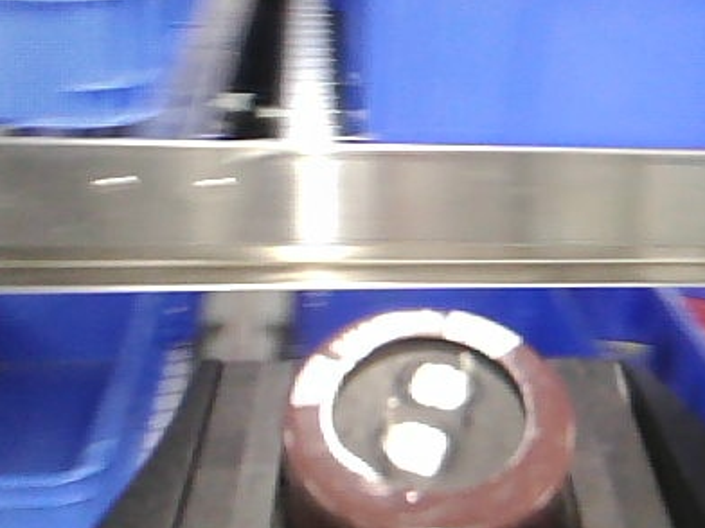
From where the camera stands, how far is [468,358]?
0.324 feet

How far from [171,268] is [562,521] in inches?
20.04

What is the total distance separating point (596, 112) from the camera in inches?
22.48

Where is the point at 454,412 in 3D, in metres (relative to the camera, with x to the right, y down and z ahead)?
(0.011, 0.015, 0.095)

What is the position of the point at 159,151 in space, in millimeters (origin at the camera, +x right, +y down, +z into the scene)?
(-112, -66, 535)

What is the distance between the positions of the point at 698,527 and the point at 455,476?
0.02 meters

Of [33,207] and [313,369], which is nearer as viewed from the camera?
[313,369]

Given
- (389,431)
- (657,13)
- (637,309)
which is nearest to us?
(389,431)

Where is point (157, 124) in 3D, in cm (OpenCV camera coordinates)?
(-12.7, -9.2, 60.0)

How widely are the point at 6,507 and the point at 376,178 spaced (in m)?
0.51

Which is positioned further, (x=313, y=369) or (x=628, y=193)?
(x=628, y=193)

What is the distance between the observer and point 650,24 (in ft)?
1.76

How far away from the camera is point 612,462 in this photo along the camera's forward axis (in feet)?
0.30

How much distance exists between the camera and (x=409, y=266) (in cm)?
56.0

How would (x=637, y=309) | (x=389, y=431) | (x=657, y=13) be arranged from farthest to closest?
(x=637, y=309), (x=657, y=13), (x=389, y=431)

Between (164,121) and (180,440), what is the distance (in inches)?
20.98

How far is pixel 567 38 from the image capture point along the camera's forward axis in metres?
0.54

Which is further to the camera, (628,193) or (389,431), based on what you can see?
(628,193)

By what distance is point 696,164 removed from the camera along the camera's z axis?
1.799 ft

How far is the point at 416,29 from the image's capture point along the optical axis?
53.9 centimetres

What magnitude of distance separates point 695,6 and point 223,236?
12.68 inches

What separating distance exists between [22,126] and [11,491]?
31.3 centimetres

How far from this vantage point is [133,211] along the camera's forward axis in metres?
0.56
